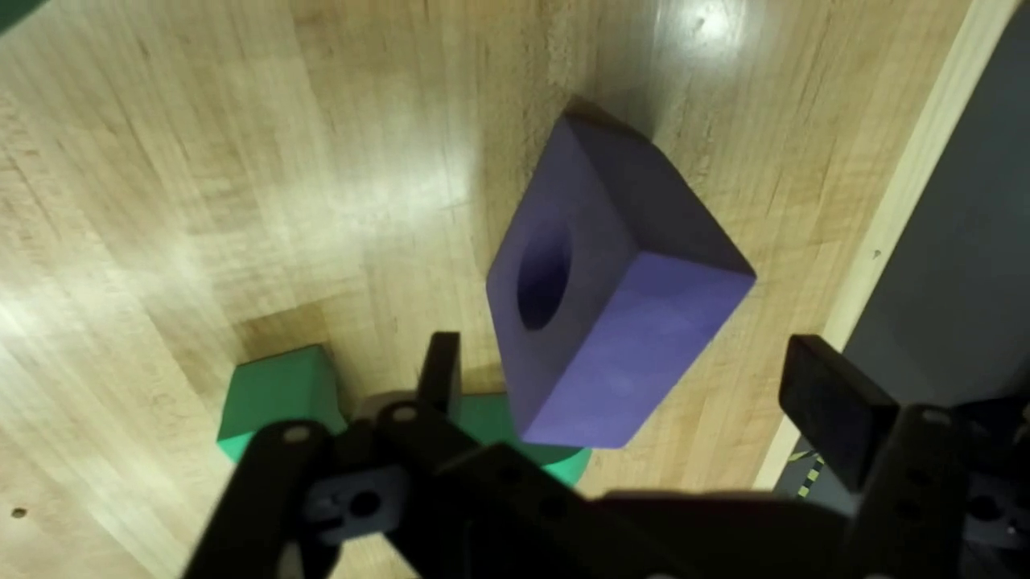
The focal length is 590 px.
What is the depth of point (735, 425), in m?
0.345
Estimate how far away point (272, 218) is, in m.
0.201
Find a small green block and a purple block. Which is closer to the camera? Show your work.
Small green block: pixel (280, 384), depth ≈ 22.7 cm
Purple block: pixel (620, 280), depth ≈ 14.4 cm
Depths: 14.4 < 22.7
Closer: purple block
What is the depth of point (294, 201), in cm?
19.8
